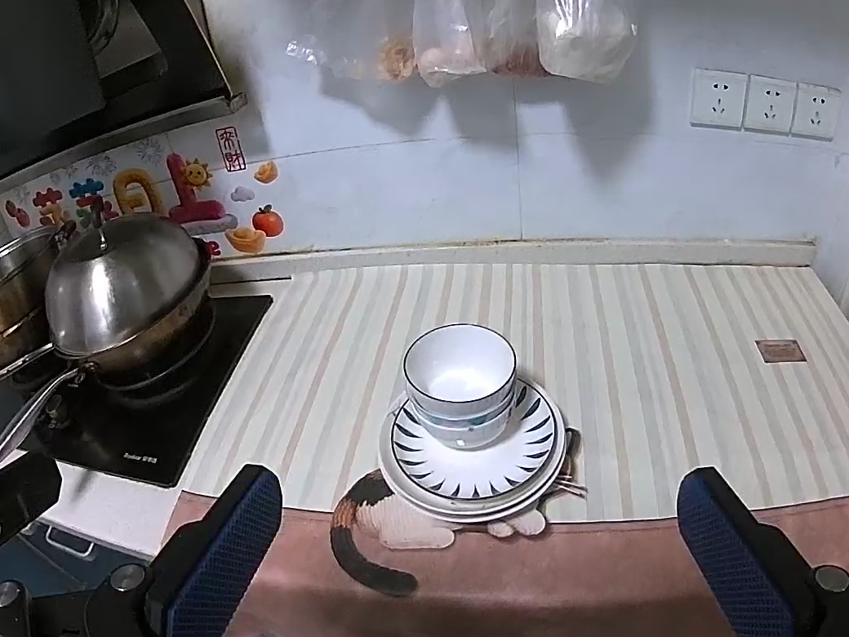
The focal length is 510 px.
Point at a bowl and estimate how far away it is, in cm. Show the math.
Location: (460, 372)
Endpoints: (404, 375), (515, 375)
Size in pixels = 515 - 404 = 111 px
Actual size ≈ 11.4 cm
Depth = focal length × actual size / size in pixels = 510 × 11.4 / 111 = 52.4 cm
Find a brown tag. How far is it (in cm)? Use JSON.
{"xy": [777, 350], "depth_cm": 64.7}
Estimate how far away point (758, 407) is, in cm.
57.6
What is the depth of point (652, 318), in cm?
72.7
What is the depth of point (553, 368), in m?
0.667
